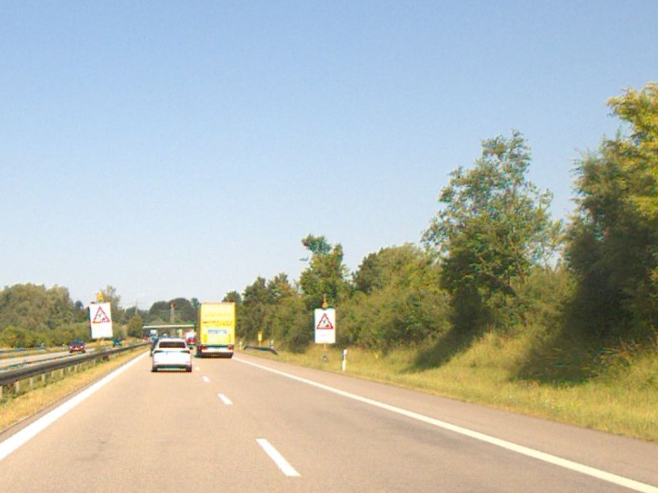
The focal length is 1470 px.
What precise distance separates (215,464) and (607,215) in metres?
25.6

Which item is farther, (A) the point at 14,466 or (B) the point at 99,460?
(B) the point at 99,460

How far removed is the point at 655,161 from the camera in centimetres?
3565

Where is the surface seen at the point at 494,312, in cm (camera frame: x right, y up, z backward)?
(689, -265, -6219)

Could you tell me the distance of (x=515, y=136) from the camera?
5821cm

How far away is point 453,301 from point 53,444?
45.5 metres

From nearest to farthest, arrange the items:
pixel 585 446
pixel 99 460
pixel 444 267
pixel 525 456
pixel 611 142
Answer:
pixel 99 460, pixel 525 456, pixel 585 446, pixel 611 142, pixel 444 267

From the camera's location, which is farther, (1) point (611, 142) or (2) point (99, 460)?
(1) point (611, 142)

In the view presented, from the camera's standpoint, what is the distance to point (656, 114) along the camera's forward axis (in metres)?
36.2

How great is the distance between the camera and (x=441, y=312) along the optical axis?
69.4m

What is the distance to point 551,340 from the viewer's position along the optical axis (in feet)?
156

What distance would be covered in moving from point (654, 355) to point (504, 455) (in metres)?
18.1

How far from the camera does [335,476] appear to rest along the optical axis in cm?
1619

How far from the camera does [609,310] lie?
4235 centimetres

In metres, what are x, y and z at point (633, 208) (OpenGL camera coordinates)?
(7.33, 0.86, -36.29)

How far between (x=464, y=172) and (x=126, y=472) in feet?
143

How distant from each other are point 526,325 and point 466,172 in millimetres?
7250

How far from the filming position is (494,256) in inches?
2270

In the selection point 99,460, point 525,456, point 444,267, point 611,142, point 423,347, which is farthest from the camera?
point 423,347

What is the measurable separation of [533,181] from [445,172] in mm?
3441

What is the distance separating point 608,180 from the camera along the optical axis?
4049 cm

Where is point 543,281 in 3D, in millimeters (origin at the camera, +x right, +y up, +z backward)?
(7775, -1221, -54182)
